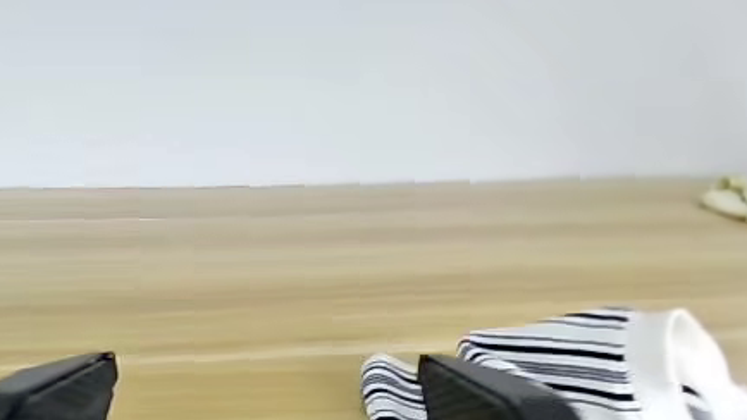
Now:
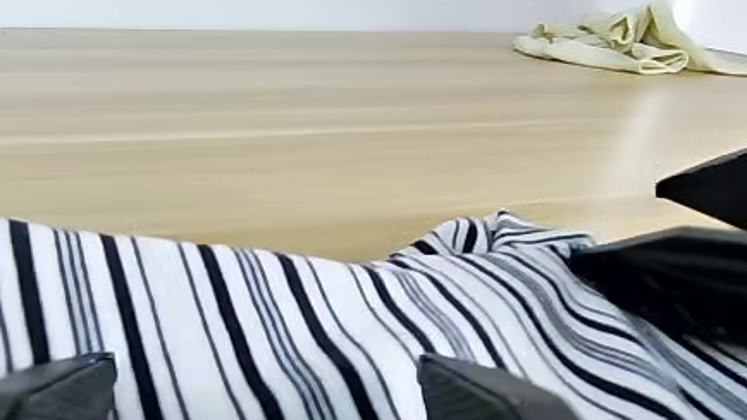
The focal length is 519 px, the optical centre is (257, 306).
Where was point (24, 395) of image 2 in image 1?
on the gripper
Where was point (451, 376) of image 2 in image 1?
on the gripper
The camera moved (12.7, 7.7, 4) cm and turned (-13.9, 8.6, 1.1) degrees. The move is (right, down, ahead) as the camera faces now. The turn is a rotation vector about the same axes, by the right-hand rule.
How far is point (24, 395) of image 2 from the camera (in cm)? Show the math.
In image 1: it moves with the camera, so can't triangulate
Depth by eye ≈ 7.0 cm
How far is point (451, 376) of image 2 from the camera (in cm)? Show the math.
In image 1: it moves with the camera, so can't triangulate
Depth by eye ≈ 8.3 cm
